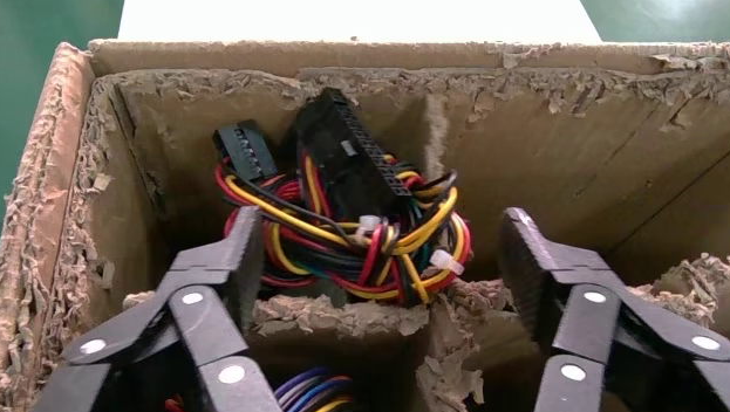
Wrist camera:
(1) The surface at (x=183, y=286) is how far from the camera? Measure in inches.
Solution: 4.3 inches
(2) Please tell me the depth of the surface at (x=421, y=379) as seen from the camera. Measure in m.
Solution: 0.144 meters
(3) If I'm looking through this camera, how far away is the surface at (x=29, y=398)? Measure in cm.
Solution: 10.9 centimeters
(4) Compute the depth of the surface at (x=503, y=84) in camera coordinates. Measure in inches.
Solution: 7.8 inches
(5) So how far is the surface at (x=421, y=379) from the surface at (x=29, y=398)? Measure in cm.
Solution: 9.7 centimeters
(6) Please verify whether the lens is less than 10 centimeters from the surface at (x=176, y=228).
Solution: Nope
